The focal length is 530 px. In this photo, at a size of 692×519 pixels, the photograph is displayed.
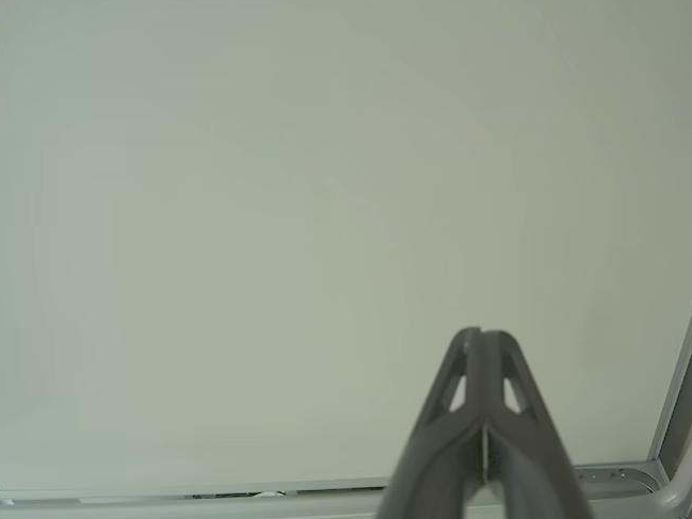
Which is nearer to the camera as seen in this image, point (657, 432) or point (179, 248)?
point (179, 248)

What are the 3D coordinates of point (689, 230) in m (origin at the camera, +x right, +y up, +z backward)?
(0.466, 0.043, -0.639)

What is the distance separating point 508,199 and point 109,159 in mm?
477

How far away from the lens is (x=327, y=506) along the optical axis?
850 mm

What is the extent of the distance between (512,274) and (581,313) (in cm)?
13.0

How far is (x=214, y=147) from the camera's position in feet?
2.204

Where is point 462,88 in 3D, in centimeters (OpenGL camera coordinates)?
(13.4, 19.8, -60.6)

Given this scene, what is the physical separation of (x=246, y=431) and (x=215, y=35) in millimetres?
582

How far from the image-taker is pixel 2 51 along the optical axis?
0.639m

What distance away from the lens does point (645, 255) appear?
665mm

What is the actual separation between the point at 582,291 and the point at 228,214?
0.489 meters

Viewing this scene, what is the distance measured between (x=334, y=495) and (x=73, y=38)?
72.3 centimetres

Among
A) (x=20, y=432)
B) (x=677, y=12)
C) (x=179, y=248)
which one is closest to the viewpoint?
(x=677, y=12)

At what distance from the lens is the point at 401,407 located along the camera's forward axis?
2.744ft

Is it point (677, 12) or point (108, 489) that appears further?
point (108, 489)

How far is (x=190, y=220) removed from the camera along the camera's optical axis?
71.5cm

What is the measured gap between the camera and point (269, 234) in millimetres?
717

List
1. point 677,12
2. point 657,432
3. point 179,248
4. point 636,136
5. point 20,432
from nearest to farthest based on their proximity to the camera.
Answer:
point 677,12 → point 636,136 → point 179,248 → point 657,432 → point 20,432

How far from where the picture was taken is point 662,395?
0.775m

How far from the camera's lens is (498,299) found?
28.65 inches

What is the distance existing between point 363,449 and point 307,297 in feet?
1.011

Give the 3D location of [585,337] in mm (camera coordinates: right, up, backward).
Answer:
(363, -118, -740)

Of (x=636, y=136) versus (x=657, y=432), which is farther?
(x=657, y=432)
